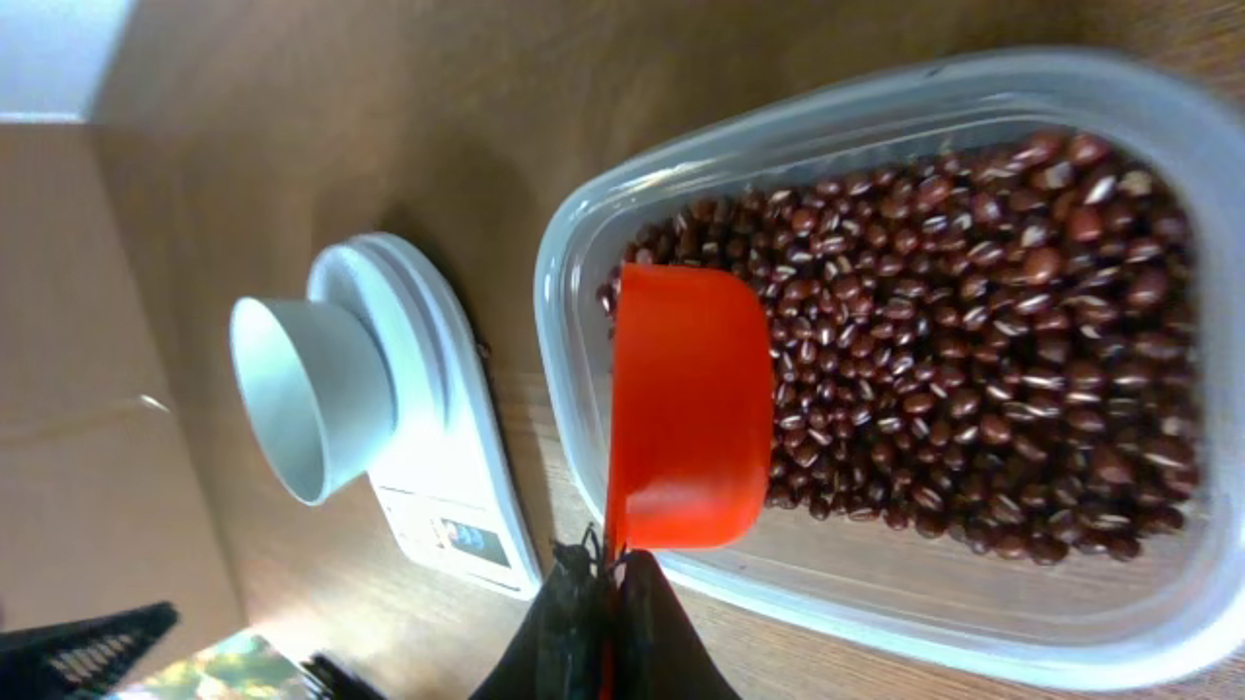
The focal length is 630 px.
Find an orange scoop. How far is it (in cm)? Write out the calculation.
Pixel: (693, 380)
Opposite edges: (684, 547), (699, 271)
Size in the image = √((699 - 684)² + (547 - 271)²) = 276 px
Real size ≈ 5.3 cm
Depth = focal length × real size / size in the image = 630 × 5.3 / 276 = 12.1 cm
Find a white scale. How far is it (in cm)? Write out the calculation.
Pixel: (438, 475)
Opposite edges: (363, 236), (482, 585)
Size in the image = √((482 - 363)² + (585 - 236)²) = 369 px
Real size ≈ 22.2 cm
Depth = focal length × real size / size in the image = 630 × 22.2 / 369 = 37.9 cm
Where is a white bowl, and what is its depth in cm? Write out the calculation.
Pixel: (308, 368)
Opposite edges: (286, 302), (347, 482)
Size in the image = √((347 - 286)² + (482 - 302)²) = 190 px
Real size ≈ 10.1 cm
Depth = focal length × real size / size in the image = 630 × 10.1 / 190 = 33.5 cm
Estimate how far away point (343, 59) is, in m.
0.380
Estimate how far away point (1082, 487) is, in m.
0.129
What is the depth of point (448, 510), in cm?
38.4
